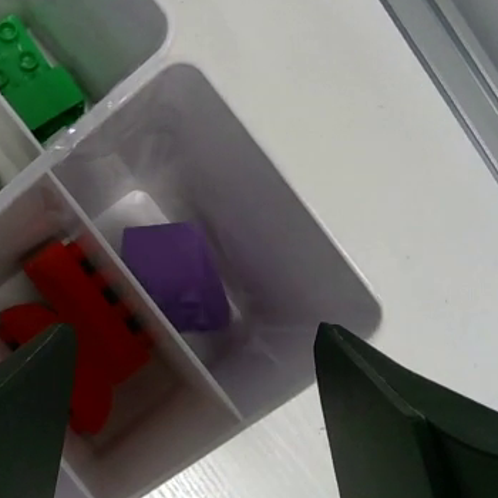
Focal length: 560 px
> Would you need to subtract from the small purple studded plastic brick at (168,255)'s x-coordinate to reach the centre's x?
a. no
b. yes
a.
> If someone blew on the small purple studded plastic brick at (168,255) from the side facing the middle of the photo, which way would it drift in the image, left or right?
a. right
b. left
b.
